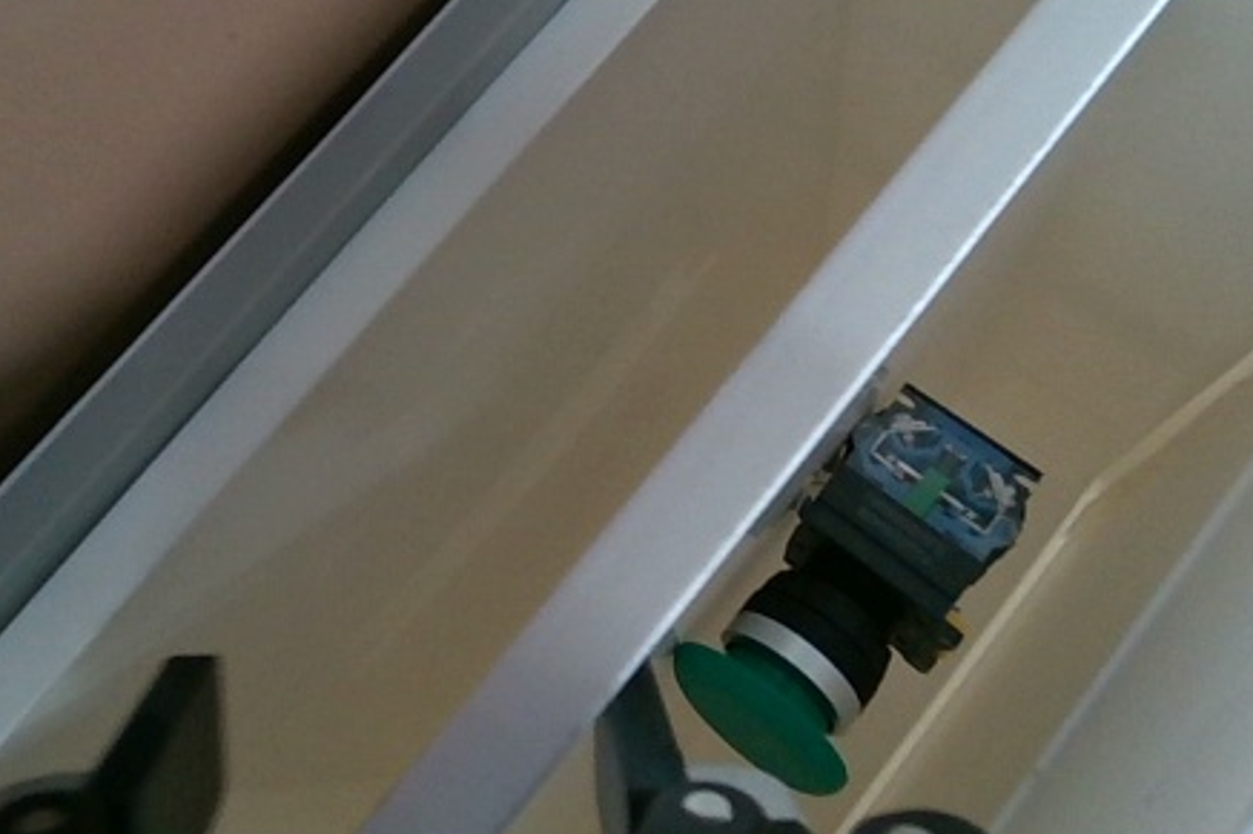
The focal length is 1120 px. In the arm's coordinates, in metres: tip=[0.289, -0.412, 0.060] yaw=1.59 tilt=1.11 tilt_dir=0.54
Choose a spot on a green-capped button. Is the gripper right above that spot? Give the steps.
Green-capped button: at (858, 597)
Where the gripper would land: (406, 710)
Error right in the picture ≈ 0.082 m
Error up in the picture ≈ -0.044 m, ignoring height (the point only appears above the landing spot because of the viewpoint)
Picture right, in the arm's axes = (cos(yaw), sin(yaw)) = (cos(1.59), sin(1.59)) = (-0.019, 1.000)
Picture up, in the arm's axes = (-sin(yaw), cos(yaw)) = (-1.000, -0.019)
Move = error right * picture right + error up * picture up = 0.082 * (-0.019, 1.000) + (-0.044) * (-1.000, -0.019) = (0.042, 0.083) m
New position = tip + move = (0.289, -0.412) + (0.042, 0.083) = (0.331, -0.329) m
Distance to move = sqrt(0.042^2 + 0.083^2) = 0.093 m
Lined up (within 0.02 m)? 0.093 >= 0.02, so no
